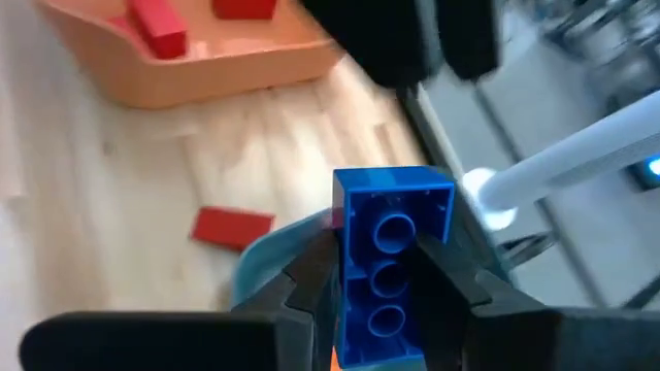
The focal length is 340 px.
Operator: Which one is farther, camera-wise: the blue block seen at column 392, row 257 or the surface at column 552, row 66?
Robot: The surface at column 552, row 66
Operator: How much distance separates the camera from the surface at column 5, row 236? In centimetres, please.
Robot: Around 22.8cm
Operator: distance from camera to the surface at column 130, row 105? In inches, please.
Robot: Around 11.0in
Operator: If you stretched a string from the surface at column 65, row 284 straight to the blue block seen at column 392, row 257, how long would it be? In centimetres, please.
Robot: Around 24.7cm
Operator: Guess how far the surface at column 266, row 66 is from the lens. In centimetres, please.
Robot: Around 29.1cm
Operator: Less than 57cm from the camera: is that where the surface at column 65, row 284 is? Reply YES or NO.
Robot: YES
